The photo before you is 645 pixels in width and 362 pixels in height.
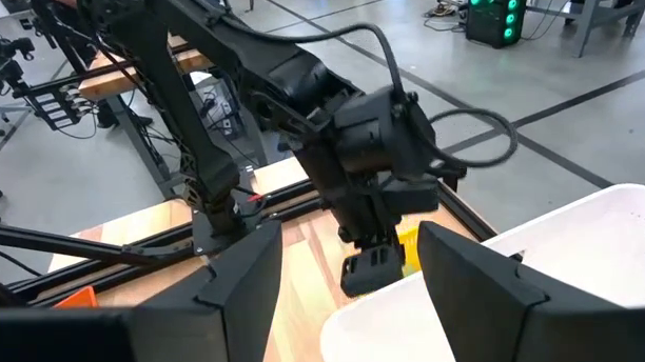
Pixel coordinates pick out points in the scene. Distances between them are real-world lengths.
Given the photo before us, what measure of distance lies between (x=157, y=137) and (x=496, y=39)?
2.878 metres

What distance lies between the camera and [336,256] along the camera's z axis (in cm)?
55.1

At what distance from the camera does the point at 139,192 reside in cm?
217.5

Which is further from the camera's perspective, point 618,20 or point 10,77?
point 618,20

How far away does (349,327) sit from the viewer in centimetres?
24.6

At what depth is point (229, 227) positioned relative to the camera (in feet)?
1.952

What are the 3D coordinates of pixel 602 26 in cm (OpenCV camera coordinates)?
(249.0, -137.3, 299.9)

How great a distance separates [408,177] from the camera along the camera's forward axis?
297 millimetres

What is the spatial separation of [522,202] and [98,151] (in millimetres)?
2997

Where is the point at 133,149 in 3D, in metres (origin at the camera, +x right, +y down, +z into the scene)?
(-1.473, -0.243, 2.644)

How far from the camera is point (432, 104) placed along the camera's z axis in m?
2.464

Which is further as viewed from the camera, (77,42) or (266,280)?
(77,42)

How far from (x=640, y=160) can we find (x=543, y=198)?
586mm

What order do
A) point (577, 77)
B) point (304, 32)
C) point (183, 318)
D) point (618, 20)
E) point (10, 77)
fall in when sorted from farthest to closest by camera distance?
point (304, 32) → point (618, 20) → point (577, 77) → point (10, 77) → point (183, 318)

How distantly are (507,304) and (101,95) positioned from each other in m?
1.822

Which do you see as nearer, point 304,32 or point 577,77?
point 577,77

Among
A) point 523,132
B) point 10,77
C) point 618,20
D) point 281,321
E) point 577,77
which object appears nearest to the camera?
point 281,321

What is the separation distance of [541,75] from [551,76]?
0.069m

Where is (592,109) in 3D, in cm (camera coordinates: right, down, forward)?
(167.9, -44.2, 209.7)

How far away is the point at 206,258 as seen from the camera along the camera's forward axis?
59.0cm

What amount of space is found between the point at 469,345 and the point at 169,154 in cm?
213.2

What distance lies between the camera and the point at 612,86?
2255mm

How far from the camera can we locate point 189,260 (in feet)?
1.958
